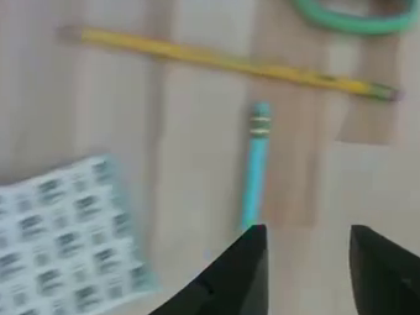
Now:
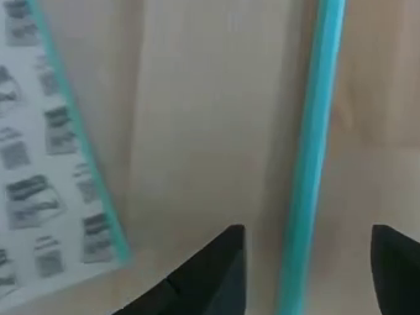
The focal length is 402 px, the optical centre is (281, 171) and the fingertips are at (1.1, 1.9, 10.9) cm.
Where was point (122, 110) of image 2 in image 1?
[151, 214]
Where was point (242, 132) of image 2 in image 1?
[210, 223]
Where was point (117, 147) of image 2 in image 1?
[149, 232]
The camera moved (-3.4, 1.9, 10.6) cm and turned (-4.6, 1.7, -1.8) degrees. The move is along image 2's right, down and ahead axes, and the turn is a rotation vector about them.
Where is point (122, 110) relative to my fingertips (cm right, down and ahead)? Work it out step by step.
In image 1: (151, 214)
Lens distortion: small
With the camera's turn undone = (151, 214) rotated by (4.6, -1.7, 1.8) degrees = (138, 178)
Shift in y = 178 − 110 = 68 px
Pixels from centre = 178 − 171 = 7 px
Depth = (focal length × move down − pixels from centre × move ahead) / shift = (402 × 1.9 − 7 × 10.6) / 68 = (763.8 − 74.2) / 68 = 689.6 / 68 = 10.1 cm
Right of the camera = (x − centre x) × depth / focal length = (122 − 281) × 10.1 / 402 = -4.0 cm
Down from the camera = (y − centre y) × depth / focal length = (110 − 171) × 10.1 / 402 = -1.5 cm
From the fingertips = (right, down, depth) − fingertips = (-4.0, -1.5, 10.1) − (1.1, 1.9, 10.9) = (-5.1, -3.4, -0.8) cm
Between the fingers? no
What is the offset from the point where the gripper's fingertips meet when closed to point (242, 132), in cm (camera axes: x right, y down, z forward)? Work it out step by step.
In image 1: (210, 223)
Lens distortion: small
With the camera's turn undone = (210, 223) rotated by (4.6, -1.7, 1.8) degrees = (197, 188)
Shift in y = 188 − 132 = 56 px
Pixels from centre = 188 − 171 = 17 px
Depth = (focal length × move down − pixels from centre × move ahead) / shift = (402 × 1.9 − 17 × 10.6) / 56 = (763.8 − 180.2) / 56 = 583.6 / 56 = 10.4 cm
Right of the camera = (x − centre x) × depth / focal length = (242 − 281) × 10.4 / 402 = -1.0 cm
Down from the camera = (y − centre y) × depth / focal length = (132 − 171) × 10.4 / 402 = -1.0 cm
From the fingertips = (right, down, depth) − fingertips = (-1.0, -1.0, 10.4) − (1.1, 1.9, 10.9) = (-2.1, -2.9, -0.5) cm
Between the fingers? no
